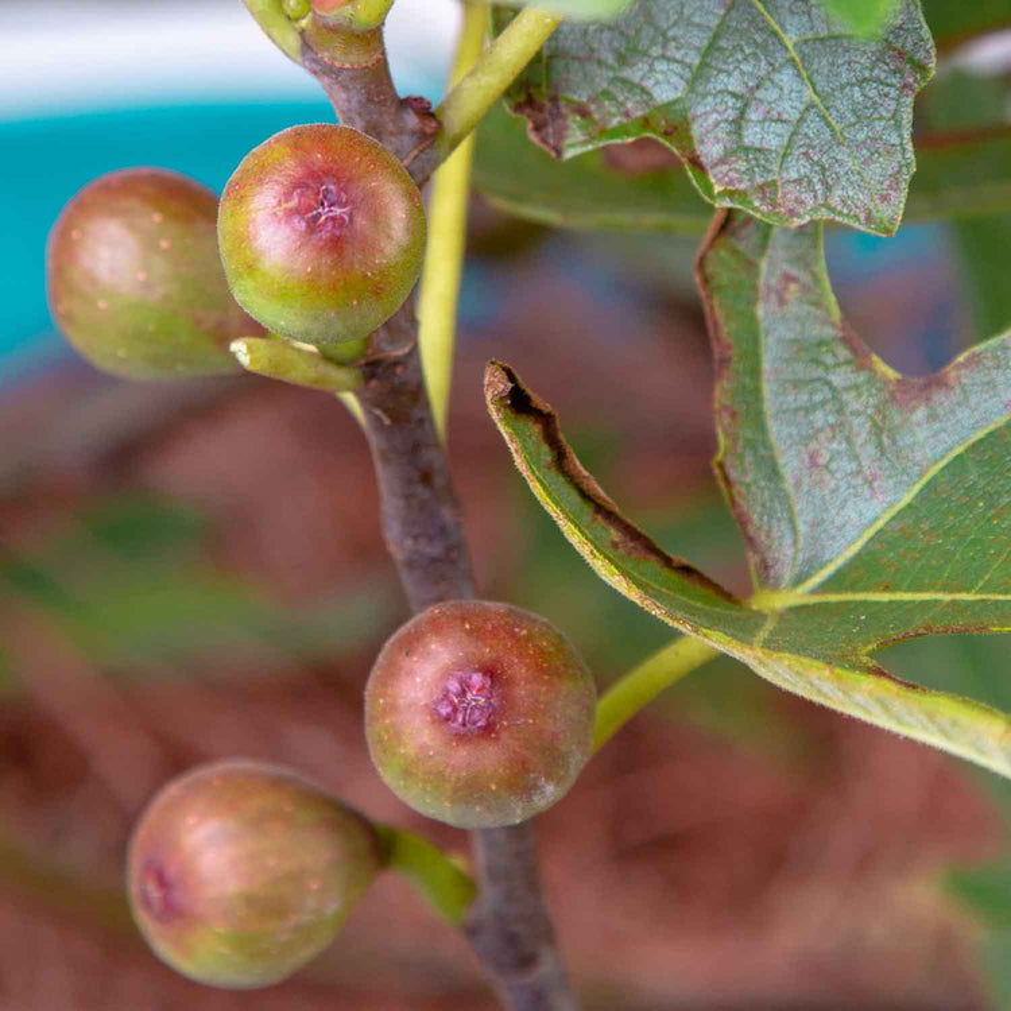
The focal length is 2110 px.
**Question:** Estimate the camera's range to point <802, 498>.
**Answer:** 29.5cm.

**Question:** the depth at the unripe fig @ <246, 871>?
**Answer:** 29.5cm.

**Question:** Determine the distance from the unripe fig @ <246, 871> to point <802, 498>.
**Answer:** 9.4cm.

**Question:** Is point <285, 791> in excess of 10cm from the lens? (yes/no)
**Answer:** Yes.

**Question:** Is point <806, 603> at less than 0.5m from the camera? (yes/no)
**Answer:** Yes.

